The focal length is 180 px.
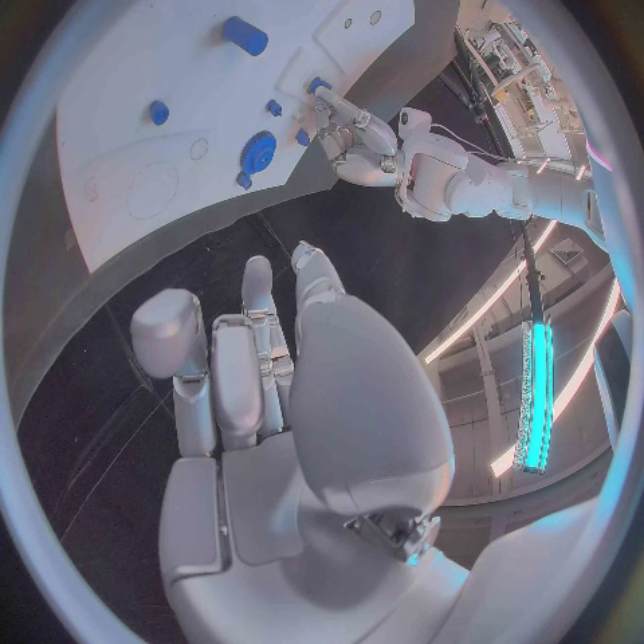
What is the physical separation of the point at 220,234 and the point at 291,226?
391 mm

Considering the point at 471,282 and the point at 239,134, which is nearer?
the point at 239,134

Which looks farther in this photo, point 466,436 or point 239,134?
point 466,436

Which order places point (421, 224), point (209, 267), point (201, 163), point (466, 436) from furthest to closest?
1. point (466, 436)
2. point (421, 224)
3. point (209, 267)
4. point (201, 163)

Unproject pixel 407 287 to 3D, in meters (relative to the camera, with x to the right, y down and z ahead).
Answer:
(0.560, -0.166, 1.024)

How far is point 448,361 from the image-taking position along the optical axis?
2282mm

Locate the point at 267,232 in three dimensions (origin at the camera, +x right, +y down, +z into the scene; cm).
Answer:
(-26.6, -39.0, 92.8)

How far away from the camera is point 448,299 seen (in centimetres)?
101.7

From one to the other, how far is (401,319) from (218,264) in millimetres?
1076

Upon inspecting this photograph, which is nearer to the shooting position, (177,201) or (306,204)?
(177,201)

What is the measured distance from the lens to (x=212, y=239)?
2.419ft

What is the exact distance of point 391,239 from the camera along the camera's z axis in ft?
3.102

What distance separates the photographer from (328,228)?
37.79 inches

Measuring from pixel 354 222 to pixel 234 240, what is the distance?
0.644m

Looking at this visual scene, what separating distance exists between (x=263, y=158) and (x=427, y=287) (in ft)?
3.635

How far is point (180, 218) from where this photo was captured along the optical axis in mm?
204

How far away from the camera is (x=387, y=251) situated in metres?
0.970

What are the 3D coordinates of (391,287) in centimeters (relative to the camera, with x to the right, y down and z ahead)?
(45.4, -16.3, 103.4)

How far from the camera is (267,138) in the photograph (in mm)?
204

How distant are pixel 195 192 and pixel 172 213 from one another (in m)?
0.039

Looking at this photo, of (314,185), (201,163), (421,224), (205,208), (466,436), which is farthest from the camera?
(466,436)

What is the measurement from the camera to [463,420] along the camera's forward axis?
2.019 meters

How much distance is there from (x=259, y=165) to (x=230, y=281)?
1.987ft
